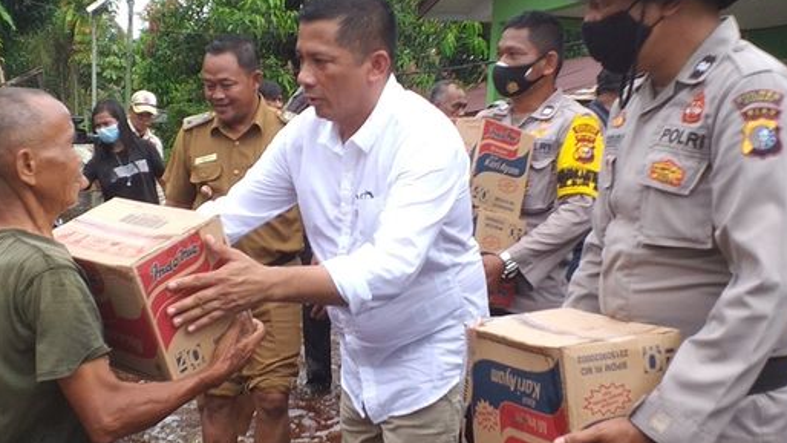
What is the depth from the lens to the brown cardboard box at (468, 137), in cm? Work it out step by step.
Opposite edges: (470, 116), (470, 154)
Physical size parallel to the image plane ≈ 17.4 cm
Apparent size = 154 - 116 = 38 px
Focal length ≈ 1030 px
Distance from the camera = focal length · physical size / apparent size = 1030 · 17.4 / 38 = 471.6 cm
